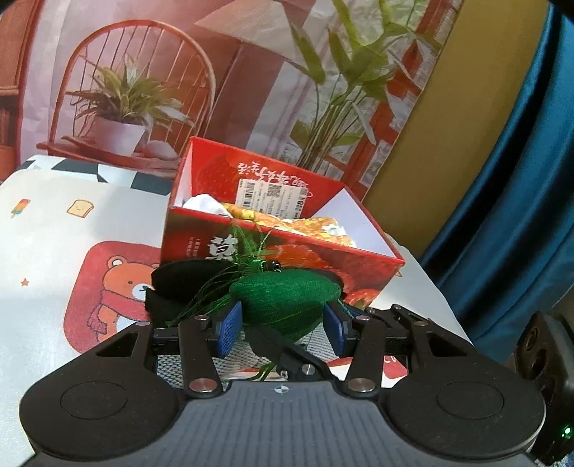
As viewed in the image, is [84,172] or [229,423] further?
[84,172]

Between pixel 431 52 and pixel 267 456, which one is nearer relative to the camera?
pixel 267 456

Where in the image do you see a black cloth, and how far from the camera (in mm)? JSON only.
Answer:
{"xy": [183, 284], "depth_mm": 221}

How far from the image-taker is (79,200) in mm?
319

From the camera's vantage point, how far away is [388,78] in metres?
0.555

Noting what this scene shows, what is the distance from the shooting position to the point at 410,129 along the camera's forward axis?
2.121 feet

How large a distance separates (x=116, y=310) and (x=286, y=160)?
53.2 centimetres

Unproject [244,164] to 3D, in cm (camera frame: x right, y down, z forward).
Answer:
(-6.1, -12.1, 41.3)

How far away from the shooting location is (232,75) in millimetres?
493

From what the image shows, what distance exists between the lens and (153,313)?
22.0cm

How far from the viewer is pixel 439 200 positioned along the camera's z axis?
0.730m

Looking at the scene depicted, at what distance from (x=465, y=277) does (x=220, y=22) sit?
0.854 meters

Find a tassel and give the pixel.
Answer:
(285, 300)

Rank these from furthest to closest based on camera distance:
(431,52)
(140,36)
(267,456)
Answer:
(431,52) → (140,36) → (267,456)

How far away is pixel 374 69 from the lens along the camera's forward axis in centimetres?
53.8

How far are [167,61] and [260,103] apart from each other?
235mm

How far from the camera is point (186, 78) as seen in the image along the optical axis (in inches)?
18.54

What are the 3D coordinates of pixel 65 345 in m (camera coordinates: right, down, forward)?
(-0.193, 0.093, 0.164)

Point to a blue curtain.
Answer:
(520, 180)

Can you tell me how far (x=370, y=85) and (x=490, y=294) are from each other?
0.619 metres

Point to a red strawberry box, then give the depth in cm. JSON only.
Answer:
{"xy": [280, 248], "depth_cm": 25.3}
